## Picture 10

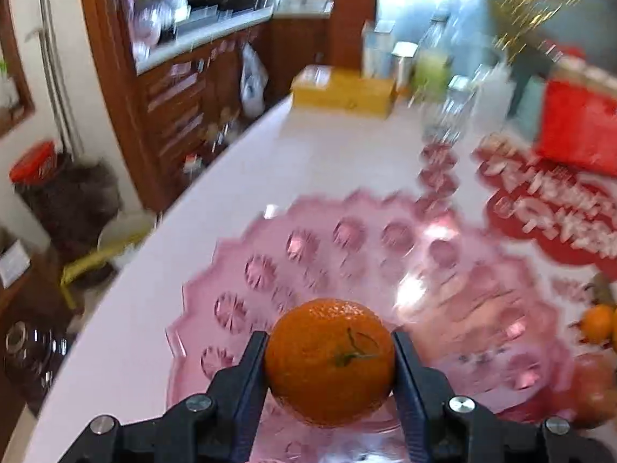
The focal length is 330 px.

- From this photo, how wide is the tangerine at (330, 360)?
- Close to 4.0cm.
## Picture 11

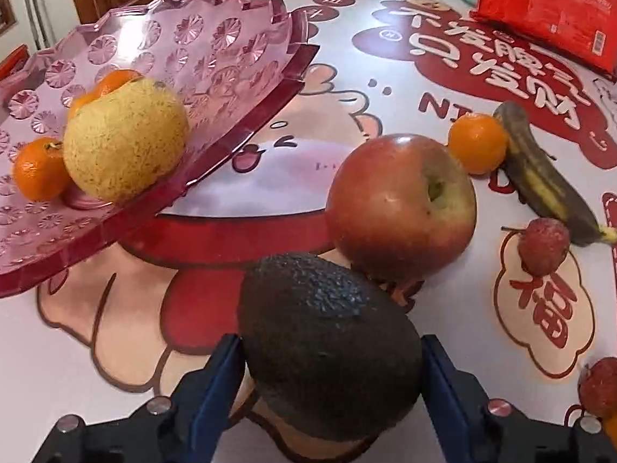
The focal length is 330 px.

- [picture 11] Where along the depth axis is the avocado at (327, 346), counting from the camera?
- It's about 9.1cm away.
